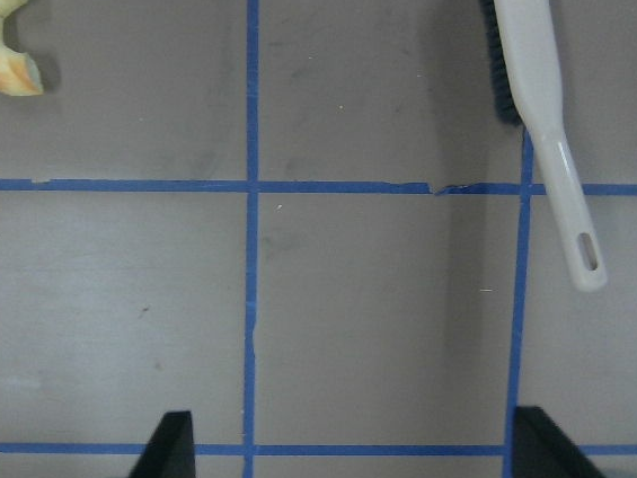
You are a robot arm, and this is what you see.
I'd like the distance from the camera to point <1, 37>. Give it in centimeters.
42.2 cm
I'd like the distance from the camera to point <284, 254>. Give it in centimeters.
45.8 cm
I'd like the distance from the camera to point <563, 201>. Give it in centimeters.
38.5 cm
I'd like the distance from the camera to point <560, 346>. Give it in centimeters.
47.4 cm
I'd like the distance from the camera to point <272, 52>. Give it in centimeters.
43.7 cm
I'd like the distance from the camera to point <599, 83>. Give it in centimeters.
44.6 cm
